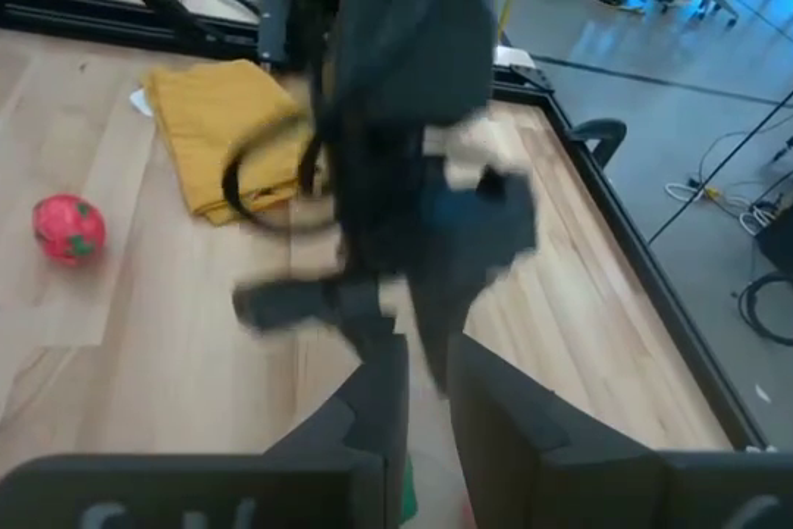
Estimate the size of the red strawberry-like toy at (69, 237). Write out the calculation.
Actual span: about 5.3 cm
Endpoints: (69, 196), (69, 265)
Span in pixels = 265 - 196 = 69 px
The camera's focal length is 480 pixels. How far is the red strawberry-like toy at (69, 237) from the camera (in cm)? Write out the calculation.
Distance = focal length * actual span / span in pixels = 480 * 5.3 / 69 = 36.9 cm
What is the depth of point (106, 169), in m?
0.450
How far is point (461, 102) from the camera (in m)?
0.179
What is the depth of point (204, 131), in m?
0.496
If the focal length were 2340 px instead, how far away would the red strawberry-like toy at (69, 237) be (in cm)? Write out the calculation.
Distance = focal length * actual span / span in pixels = 2340 * 5.3 / 69 = 179.7 cm
